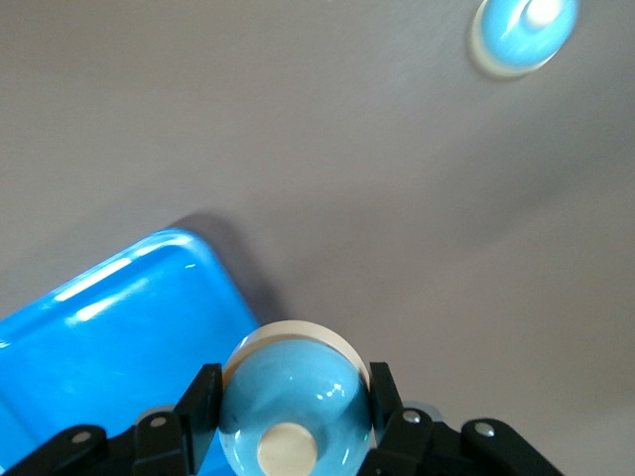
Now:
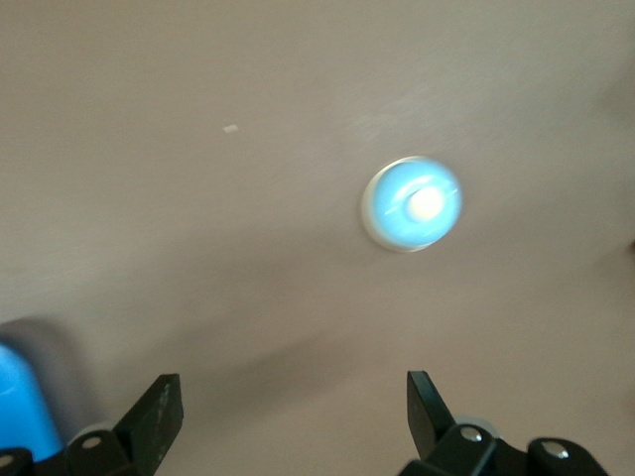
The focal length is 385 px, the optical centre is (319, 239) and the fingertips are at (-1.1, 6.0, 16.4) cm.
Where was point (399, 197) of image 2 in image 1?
[516, 12]
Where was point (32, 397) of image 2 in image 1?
[215, 270]
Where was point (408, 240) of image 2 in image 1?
[523, 60]
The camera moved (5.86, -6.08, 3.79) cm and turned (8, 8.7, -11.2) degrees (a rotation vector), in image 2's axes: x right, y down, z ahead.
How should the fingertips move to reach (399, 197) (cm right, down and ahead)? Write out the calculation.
Same point in image 1: (516, 12)
Lens distortion: small
Without the rotation = (516, 12) rotated by (-8, -8.7, 11.2) degrees = (468, 122)
Parallax in y = 122 - 197 = -75 px
Pixels from centre = 122 - 239 = -117 px
Depth = (focal length * move down - pixels from centre * move ahead) / parallax = (385 * (-6.08) - (-117) * 3.79) / (-75) = (-2340.8 - (-443.43)) / (-75) = -1897.37 / (-75) = 25.3 cm
Right of the camera = (x - centre x) * depth / focal length = (399 - 319) * 25.3 / 385 = 5.3 cm
Down from the camera = (y - centre y) * depth / focal length = (197 - 239) * 25.3 / 385 = -2.8 cm
Offset = (right, down, depth) - fingertips = (5.3, -2.8, 25.3) - (-1.1, 6.0, 16.4) = (6.4, -8.8, 8.9) cm
Between the fingers? no
